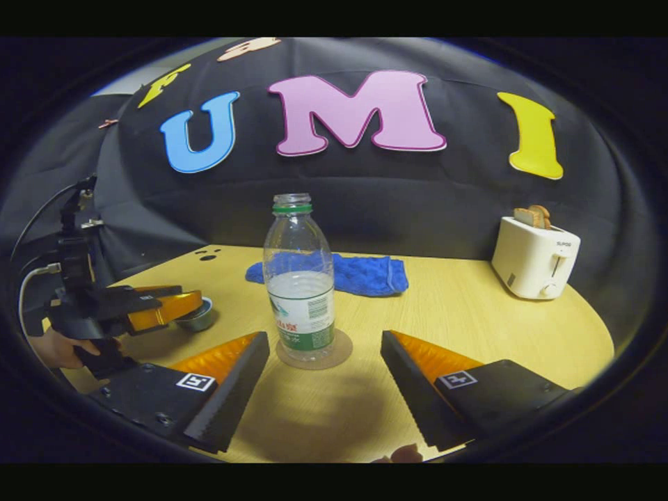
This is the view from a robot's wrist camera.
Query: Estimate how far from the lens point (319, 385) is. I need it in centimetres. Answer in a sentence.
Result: Point (319, 385) appears at a camera distance of 18.1 centimetres.
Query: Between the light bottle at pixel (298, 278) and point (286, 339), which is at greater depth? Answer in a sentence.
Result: Measured from the camera, the farther of the light bottle at pixel (298, 278) and point (286, 339) is point (286, 339).
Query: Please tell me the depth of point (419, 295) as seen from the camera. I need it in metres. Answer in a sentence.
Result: Seen from the camera, point (419, 295) lies at a depth of 0.358 metres.
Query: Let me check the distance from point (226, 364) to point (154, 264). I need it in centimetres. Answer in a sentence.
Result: The straight-line distance between point (226, 364) and point (154, 264) is 79.0 centimetres.
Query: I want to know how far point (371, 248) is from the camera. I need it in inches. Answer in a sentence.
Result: Point (371, 248) has a depth from the camera of 22.1 inches.
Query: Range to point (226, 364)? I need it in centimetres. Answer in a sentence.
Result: The distance between the lens and point (226, 364) is 8.5 centimetres.
